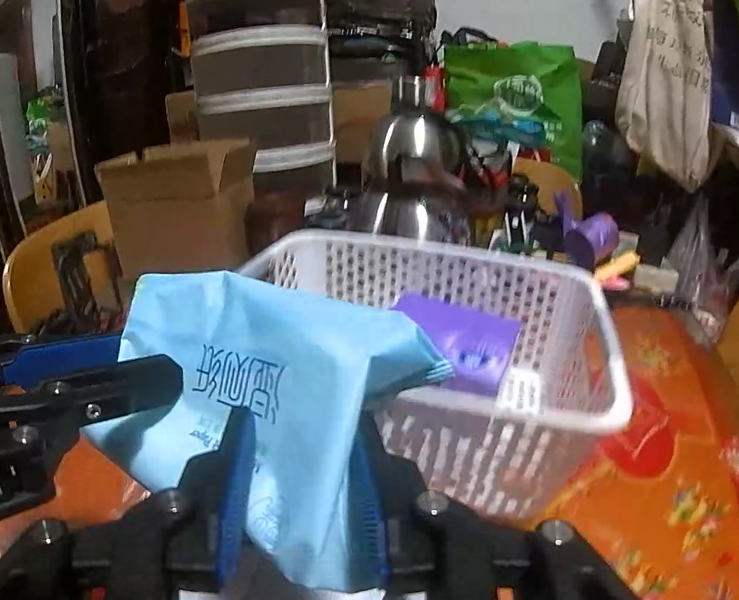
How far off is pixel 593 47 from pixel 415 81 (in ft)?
3.564

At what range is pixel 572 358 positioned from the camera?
1.082 feet

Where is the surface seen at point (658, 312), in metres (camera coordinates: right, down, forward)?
(0.438, 0.016, 0.525)

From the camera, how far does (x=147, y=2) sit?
851mm

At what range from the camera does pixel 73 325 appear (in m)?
0.404

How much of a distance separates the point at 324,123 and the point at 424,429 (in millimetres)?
555

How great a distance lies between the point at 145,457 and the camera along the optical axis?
12.5 cm

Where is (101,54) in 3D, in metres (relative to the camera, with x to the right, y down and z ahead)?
(-0.624, -0.617, 0.748)

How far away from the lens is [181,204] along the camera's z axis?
0.503m

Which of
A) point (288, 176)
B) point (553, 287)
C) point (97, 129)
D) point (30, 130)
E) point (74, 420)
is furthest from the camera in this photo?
point (30, 130)

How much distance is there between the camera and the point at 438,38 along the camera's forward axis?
112.5cm

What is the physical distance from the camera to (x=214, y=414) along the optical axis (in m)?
0.130

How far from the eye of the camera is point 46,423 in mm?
76

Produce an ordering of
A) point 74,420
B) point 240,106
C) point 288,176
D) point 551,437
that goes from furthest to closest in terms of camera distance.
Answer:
point 288,176 → point 240,106 → point 551,437 → point 74,420

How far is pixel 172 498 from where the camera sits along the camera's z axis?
7.2 cm

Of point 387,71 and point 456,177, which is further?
point 387,71

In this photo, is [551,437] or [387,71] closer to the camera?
[551,437]

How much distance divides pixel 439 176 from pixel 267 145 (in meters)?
0.293

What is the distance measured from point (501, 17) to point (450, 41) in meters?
0.210

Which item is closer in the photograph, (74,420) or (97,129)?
(74,420)

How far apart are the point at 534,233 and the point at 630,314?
19.4cm

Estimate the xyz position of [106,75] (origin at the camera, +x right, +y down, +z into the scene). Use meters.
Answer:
(-0.639, -0.584, 0.805)

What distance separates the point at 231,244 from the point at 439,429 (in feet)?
1.383
